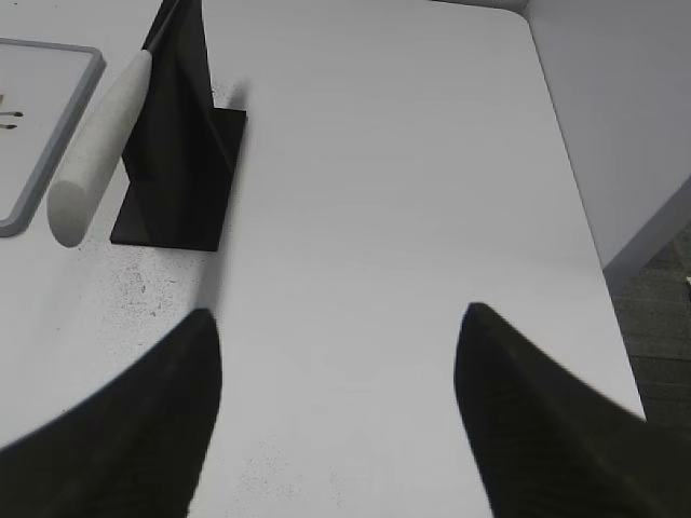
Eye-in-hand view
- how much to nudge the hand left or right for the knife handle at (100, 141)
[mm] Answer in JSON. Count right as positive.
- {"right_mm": -112}
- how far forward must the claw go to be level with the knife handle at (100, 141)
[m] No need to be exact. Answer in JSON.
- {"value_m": 0.15}
